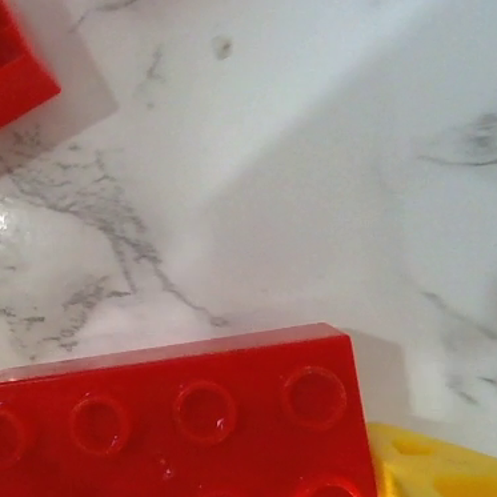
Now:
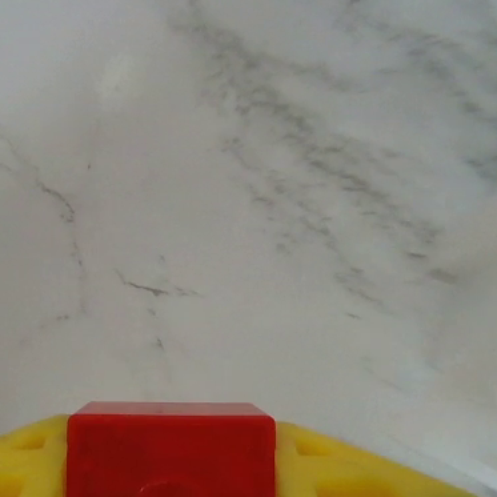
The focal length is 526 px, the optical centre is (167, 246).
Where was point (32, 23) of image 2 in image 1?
out of view
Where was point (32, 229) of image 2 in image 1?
out of view
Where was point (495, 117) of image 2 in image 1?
out of view
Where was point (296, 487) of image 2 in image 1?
on the gripper
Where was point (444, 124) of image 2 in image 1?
out of view
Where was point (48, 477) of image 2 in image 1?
on the gripper
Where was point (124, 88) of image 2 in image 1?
out of view
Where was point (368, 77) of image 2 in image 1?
out of view
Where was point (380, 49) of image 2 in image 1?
out of view
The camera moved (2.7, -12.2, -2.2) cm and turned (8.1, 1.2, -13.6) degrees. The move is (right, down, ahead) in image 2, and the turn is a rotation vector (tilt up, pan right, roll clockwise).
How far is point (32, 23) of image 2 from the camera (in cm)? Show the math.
In image 1: out of view, so can't triangulate
Depth ≈ 19.0 cm
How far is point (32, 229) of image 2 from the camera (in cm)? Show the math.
In image 1: out of view, so can't triangulate
Depth ≈ 17.1 cm
